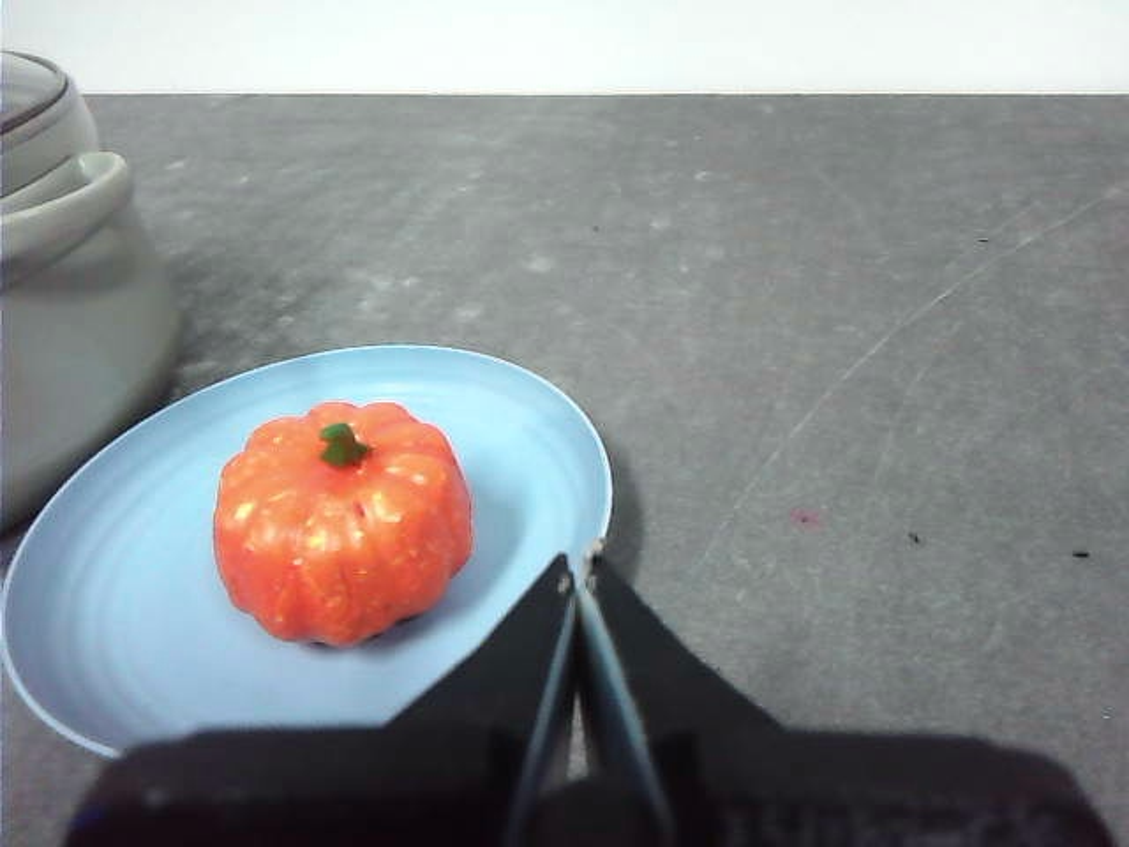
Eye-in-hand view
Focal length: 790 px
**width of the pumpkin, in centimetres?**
Just about 7.6 cm.

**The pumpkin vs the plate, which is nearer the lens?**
The pumpkin sits closer.

